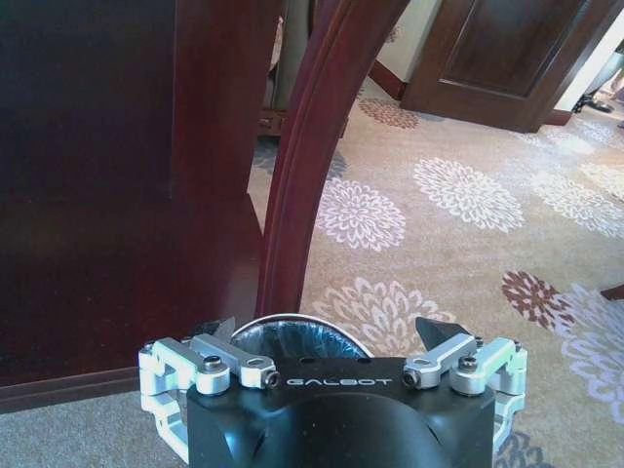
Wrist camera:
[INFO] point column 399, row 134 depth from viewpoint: 65 in
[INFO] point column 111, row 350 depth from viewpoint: 23 in
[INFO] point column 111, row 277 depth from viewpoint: 27 in
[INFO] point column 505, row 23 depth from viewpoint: 67 in
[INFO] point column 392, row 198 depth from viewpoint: 49 in
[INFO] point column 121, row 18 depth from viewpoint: 24 in
